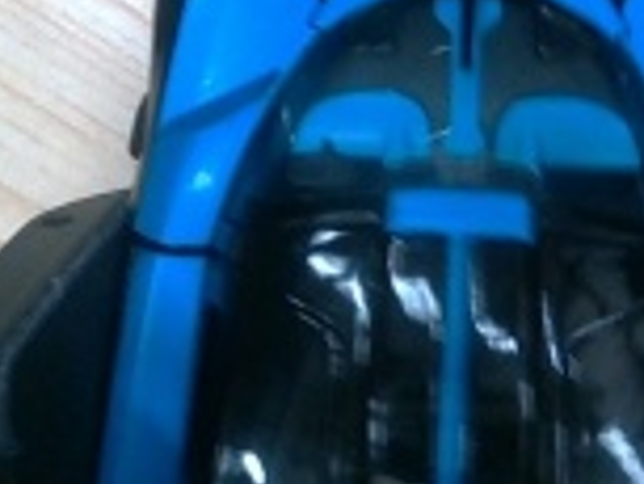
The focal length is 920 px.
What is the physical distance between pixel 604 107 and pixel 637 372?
0.024 m

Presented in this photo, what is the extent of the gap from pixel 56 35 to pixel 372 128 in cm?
6.1

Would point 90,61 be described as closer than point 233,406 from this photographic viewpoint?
No

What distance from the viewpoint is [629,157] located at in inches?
3.16

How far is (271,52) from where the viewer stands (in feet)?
0.277

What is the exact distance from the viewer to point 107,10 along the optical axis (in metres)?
0.125

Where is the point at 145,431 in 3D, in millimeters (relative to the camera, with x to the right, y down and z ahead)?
(-14, 15, 76)

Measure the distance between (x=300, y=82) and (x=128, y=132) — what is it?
0.042 meters

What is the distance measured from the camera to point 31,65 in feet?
0.404

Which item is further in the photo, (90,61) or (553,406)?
(90,61)

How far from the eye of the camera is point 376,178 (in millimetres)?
80

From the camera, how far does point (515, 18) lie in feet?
0.276

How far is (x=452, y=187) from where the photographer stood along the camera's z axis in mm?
78

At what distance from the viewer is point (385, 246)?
0.077 m

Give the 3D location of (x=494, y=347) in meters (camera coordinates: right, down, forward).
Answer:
(0.014, 0.009, 0.074)

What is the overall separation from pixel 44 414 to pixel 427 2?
4.9cm

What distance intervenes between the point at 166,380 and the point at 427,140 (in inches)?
1.20

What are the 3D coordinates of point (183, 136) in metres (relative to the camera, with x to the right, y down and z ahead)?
(-0.012, -0.009, 0.083)

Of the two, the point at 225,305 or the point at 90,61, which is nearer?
the point at 225,305

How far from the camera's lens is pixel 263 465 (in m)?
0.077
